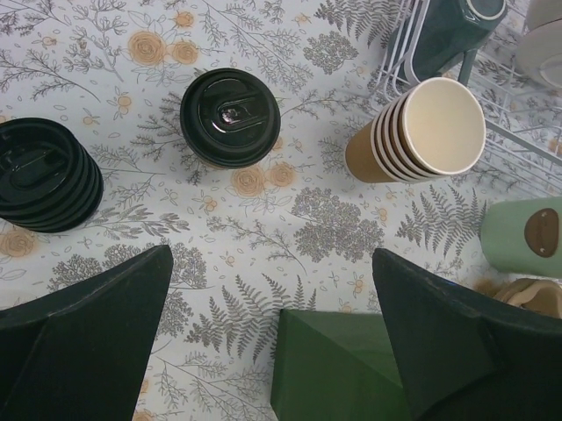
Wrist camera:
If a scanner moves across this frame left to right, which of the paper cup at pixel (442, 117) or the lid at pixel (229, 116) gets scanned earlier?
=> the lid
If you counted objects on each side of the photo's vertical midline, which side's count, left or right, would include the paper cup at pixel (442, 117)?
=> right
